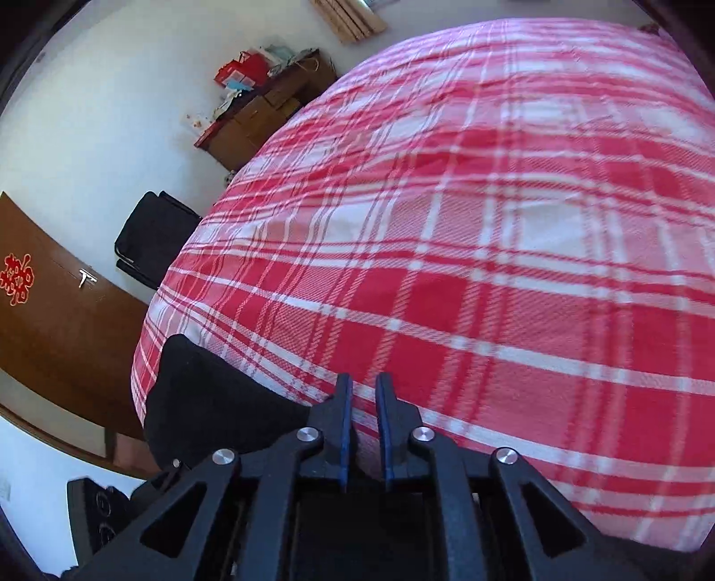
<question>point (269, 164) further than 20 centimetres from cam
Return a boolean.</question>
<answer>true</answer>
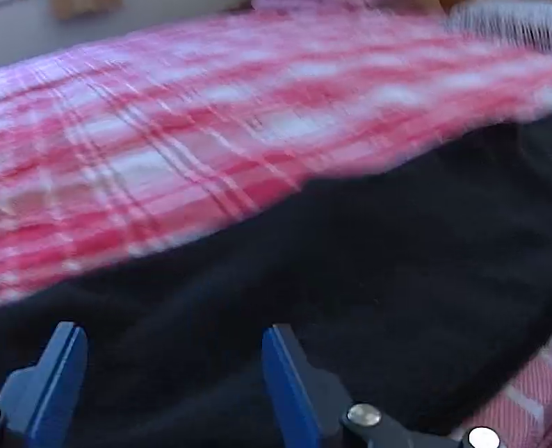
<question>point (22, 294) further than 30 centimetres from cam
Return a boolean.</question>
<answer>false</answer>
